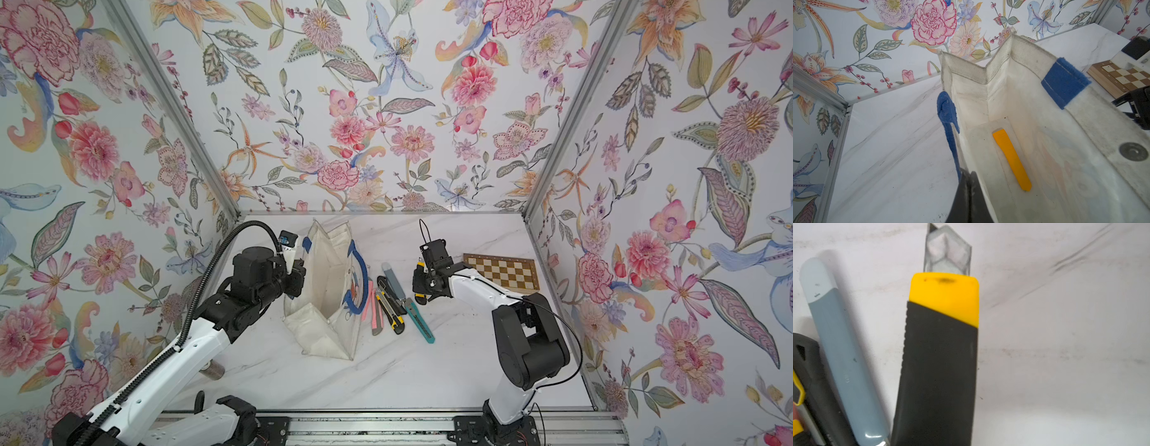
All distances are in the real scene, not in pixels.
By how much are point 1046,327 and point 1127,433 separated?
0.074 metres

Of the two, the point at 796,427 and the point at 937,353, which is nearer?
the point at 937,353

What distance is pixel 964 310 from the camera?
0.306 ft

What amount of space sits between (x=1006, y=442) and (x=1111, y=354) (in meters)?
0.082

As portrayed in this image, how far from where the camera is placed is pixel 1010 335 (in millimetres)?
153

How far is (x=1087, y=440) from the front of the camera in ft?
0.475

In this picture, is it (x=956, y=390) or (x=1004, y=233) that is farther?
(x=1004, y=233)

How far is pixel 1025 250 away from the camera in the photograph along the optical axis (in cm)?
15.8

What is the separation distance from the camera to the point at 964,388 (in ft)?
0.287

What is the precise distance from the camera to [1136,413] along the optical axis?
0.478 ft

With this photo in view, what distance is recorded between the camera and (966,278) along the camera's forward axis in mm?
95

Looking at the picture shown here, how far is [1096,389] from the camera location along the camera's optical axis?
0.148m

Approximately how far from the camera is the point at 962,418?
0.276 feet

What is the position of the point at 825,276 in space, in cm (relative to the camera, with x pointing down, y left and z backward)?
(-4.3, 11.4, -15.1)

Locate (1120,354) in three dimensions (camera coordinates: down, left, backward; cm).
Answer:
(1.2, -8.7, -15.0)

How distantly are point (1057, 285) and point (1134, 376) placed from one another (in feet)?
0.220

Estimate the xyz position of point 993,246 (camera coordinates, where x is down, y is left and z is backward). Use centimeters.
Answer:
(-5.6, -1.3, -15.9)

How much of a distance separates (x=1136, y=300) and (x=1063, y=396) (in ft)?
0.222

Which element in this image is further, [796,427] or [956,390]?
[796,427]

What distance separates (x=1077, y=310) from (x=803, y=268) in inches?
8.02

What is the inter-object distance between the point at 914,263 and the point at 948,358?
0.328 feet
